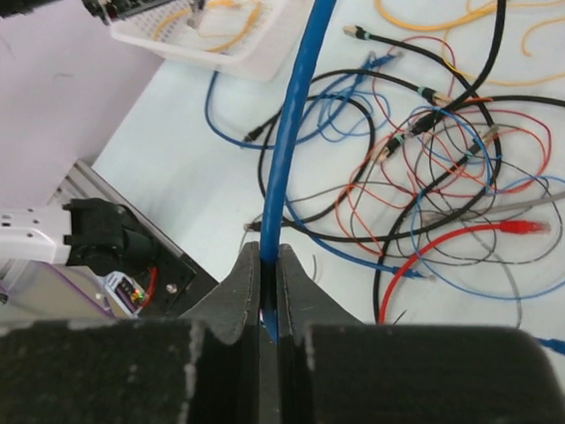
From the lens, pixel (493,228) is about 40.5 cm away.
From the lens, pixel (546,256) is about 38.3 cm away.
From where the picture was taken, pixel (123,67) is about 74.8 cm away.
